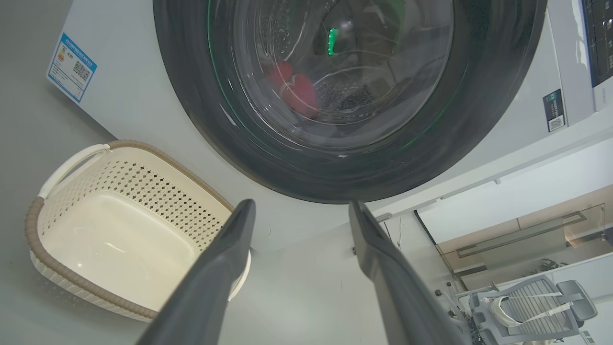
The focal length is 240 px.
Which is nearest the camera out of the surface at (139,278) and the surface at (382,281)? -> The surface at (382,281)
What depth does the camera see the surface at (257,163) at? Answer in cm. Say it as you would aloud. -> Forty centimetres
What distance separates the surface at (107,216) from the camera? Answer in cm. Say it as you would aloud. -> Thirty-nine centimetres
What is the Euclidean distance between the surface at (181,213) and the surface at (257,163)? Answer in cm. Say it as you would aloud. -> Twenty centimetres
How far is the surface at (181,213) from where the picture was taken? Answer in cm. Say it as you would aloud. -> Forty-six centimetres
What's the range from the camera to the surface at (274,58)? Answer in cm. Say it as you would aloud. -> Forty centimetres
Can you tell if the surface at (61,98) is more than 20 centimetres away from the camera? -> Yes
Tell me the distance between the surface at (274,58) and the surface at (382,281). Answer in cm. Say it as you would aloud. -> Forty-one centimetres
